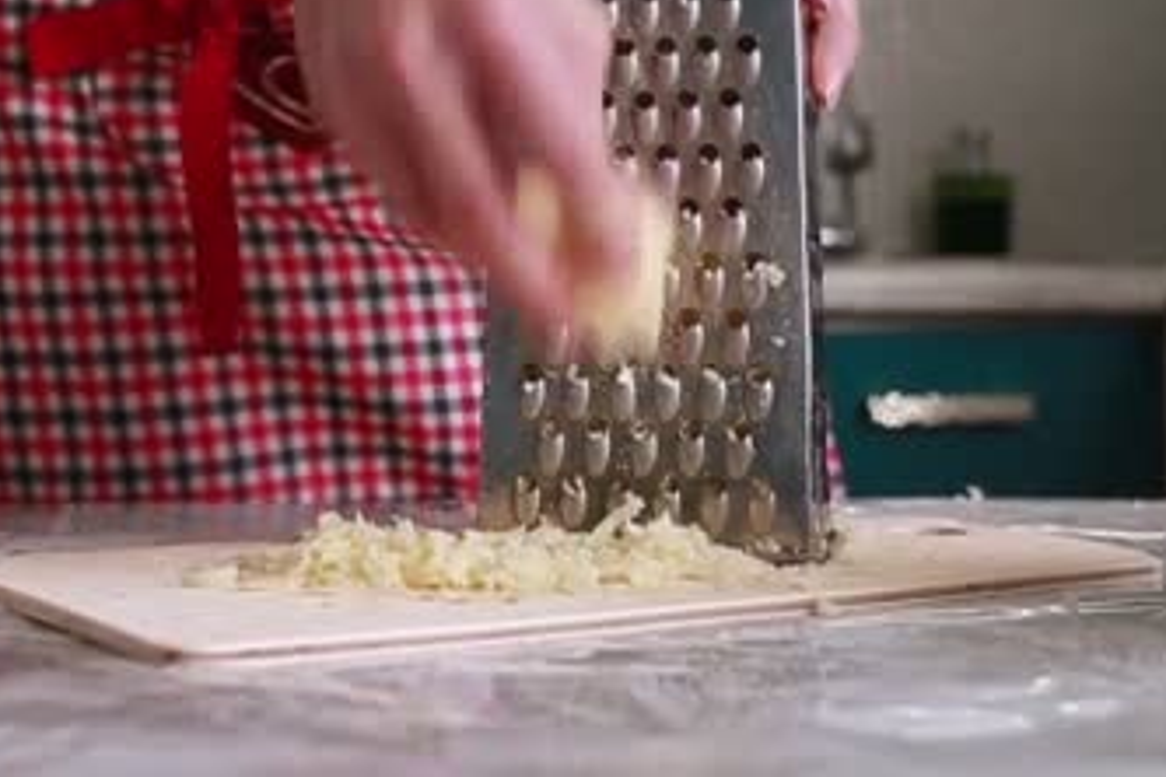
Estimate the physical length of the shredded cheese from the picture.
0.19 metres.
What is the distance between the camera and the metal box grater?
1.22 metres.
